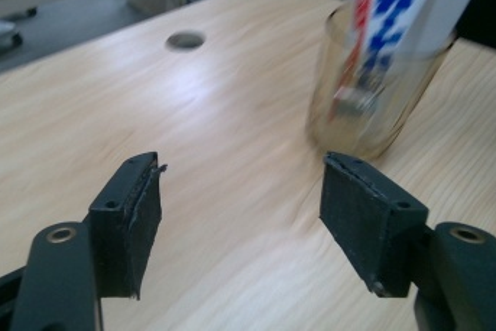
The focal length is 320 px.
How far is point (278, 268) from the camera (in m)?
0.20
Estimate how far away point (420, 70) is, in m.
0.18
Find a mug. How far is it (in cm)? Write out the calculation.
Position in the image: (372, 93)
Edges: (319, 72), (419, 101)
Apparent size = sqrt((419 - 319)**2 + (101 - 72)**2) = 104 px
Actual size ~ 6.8 cm
Distance from the camera = focal length * actual size / apparent size = 320 * 6.8 / 104 = 20.9 cm
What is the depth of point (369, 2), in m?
0.19
